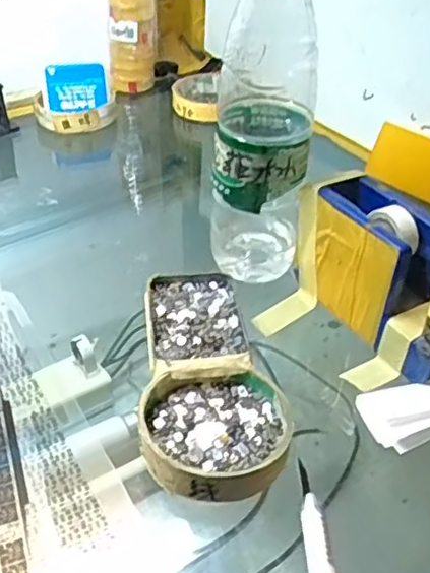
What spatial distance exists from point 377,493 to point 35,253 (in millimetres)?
465

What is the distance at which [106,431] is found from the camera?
1.202 feet

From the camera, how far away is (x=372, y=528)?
518mm

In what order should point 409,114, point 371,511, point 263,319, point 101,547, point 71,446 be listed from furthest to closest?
point 409,114 > point 371,511 > point 263,319 > point 71,446 > point 101,547

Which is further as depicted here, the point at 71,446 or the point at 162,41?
the point at 162,41

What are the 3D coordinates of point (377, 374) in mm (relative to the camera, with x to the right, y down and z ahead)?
(103, 56, 413)

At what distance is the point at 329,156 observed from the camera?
0.676 metres

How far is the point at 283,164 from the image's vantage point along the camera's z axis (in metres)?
0.415

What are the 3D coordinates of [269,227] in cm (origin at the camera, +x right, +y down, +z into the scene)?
(4.3, -4.6, 50.5)

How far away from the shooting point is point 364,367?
41.6 cm

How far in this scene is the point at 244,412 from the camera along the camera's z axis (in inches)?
14.50

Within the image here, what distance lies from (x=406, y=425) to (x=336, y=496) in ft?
0.658

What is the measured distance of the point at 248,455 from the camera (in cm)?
34.6

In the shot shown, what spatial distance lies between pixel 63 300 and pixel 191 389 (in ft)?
1.216

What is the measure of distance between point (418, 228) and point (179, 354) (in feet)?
0.549

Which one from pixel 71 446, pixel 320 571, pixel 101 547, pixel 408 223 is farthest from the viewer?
pixel 408 223

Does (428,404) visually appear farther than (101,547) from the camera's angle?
Yes

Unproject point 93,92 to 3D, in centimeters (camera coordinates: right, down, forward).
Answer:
(-12.6, -20.1, 67.8)

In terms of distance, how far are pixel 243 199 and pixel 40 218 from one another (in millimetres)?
449

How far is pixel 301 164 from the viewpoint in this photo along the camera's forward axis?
42.7 cm

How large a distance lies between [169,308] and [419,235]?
16.6 centimetres

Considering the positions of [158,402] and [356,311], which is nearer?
[158,402]

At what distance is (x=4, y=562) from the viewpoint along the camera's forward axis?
0.305 m
